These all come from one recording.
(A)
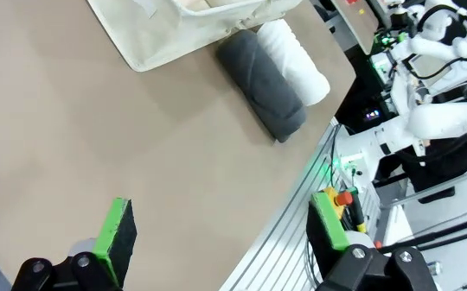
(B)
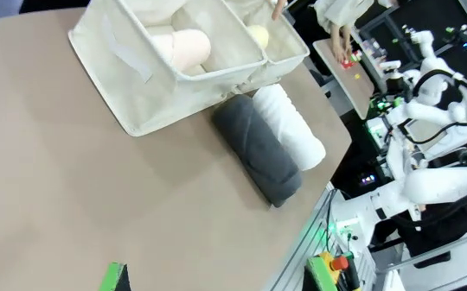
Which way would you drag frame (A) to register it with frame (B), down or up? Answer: down
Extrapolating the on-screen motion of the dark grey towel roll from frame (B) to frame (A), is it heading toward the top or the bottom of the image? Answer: the top
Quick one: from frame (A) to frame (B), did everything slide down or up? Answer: down
